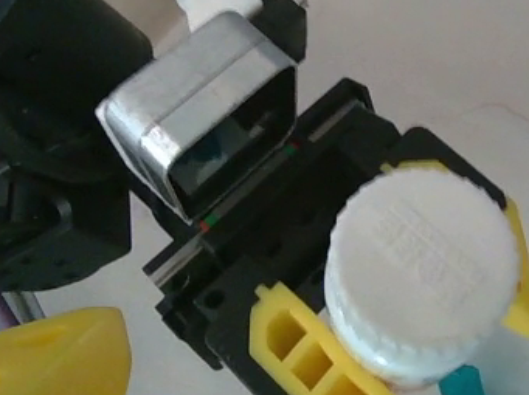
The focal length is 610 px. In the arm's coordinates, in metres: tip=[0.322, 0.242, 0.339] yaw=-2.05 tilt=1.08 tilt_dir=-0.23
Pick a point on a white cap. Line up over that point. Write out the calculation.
White cap: at (422, 251)
Where the gripper would land: (427, 374)
Gap right in the image ≈ 0.003 m
Gap up in the image ≈ 0.023 m
Image right, in the arm's axes = (cos(yaw), sin(yaw)) = (cos(-2.05), sin(-2.05)) = (-0.461, -0.887)
Image up, in the arm's axes = (-sin(yaw), cos(yaw)) = (0.887, -0.461)
Move = gap right × image right + gap up × image up = 0.003 × (-0.461, -0.887) + 0.023 × (0.887, -0.461) = (0.019, -0.013) m
Target = tip + move = (0.322, 0.242) + (0.019, -0.013) = (0.341, 0.229) m
Distance to move = √(0.019² + (-0.013)²) = 0.023 m
Lined up before the move (within 0.02 m)? 0.023 ≥ 0.02, so no
